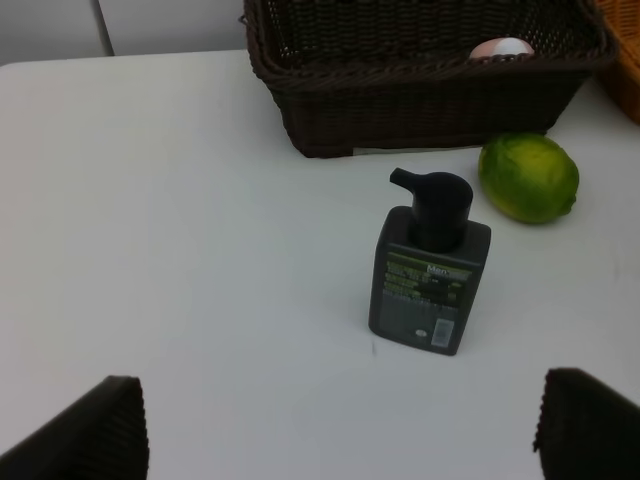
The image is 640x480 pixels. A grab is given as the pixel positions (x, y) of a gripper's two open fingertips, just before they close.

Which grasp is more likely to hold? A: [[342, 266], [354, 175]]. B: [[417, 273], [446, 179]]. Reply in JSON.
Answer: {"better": "B", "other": "misses"}

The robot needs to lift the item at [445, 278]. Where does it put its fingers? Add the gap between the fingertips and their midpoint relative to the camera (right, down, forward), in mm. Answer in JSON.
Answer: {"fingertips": [[384, 176], [490, 263]], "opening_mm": 88, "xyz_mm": [64, -16, 357]}

